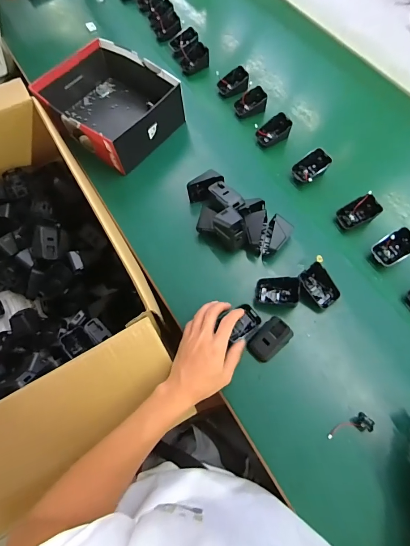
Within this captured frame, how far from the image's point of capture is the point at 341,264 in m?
0.545

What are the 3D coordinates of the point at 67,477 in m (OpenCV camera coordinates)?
(-0.165, 0.247, 0.386)

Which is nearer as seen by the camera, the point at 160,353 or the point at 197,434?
the point at 160,353

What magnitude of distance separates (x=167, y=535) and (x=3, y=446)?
0.251 m

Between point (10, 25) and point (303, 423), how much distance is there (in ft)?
4.122

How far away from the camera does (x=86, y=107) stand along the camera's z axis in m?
0.718

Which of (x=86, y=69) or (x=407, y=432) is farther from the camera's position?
(x=86, y=69)

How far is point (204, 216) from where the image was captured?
1.795 feet

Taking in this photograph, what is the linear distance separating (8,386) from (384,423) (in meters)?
0.580

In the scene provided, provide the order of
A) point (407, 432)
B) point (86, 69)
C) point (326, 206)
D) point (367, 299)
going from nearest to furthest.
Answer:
1. point (407, 432)
2. point (367, 299)
3. point (326, 206)
4. point (86, 69)

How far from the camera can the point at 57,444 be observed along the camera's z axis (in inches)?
15.51

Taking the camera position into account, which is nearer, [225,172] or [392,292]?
[392,292]

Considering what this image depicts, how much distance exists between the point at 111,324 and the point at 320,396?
14.45 inches

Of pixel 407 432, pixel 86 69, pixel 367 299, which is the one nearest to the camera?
pixel 407 432

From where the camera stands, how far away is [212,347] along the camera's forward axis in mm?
446

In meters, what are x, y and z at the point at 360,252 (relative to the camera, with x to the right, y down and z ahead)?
(0.272, -0.036, 0.562)

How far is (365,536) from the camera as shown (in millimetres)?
386

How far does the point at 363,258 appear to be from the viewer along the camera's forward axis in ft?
1.824

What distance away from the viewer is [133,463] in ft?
1.287

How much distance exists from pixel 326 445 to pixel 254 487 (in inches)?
4.68

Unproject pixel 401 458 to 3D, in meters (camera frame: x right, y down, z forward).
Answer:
(0.255, 0.241, 0.417)

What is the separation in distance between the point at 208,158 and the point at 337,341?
0.497m

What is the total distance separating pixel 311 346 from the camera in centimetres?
49.3
